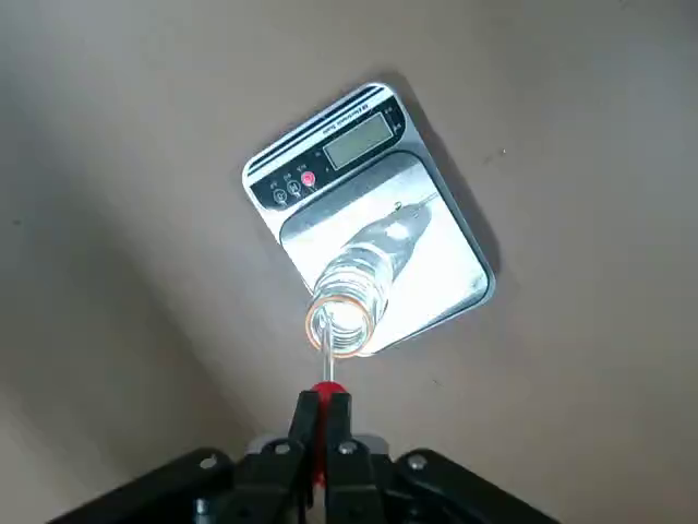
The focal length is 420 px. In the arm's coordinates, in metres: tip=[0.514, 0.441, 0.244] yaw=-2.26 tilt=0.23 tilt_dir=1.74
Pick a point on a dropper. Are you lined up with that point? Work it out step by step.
Dropper: at (323, 394)
Spot straight below the gripper: (359, 314)
Gap right in the picture ≈ 0.000 m
Gap up in the picture ≈ 0.012 m, after correcting for the viewing angle (in raw pixels, the point is below the landing spot)
Picture right, in the arm's axes = (cos(yaw), sin(yaw)) = (cos(-2.26), sin(-2.26)) = (-0.636, -0.772)
Picture up, in the arm's axes = (-sin(yaw), cos(yaw)) = (0.772, -0.636)
Move = gap right × picture right + gap up × picture up = 0.000 × (-0.636, -0.772) + 0.012 × (0.772, -0.636) = (0.009, -0.008) m
New position = tip + move = (0.514, 0.441) + (0.009, -0.008) = (0.523, 0.433) m
Distance to move = √(0.009² + (-0.008)²) = 0.012 m
Lined up (within 0.02 m)? 0.012 < 0.02, so yes
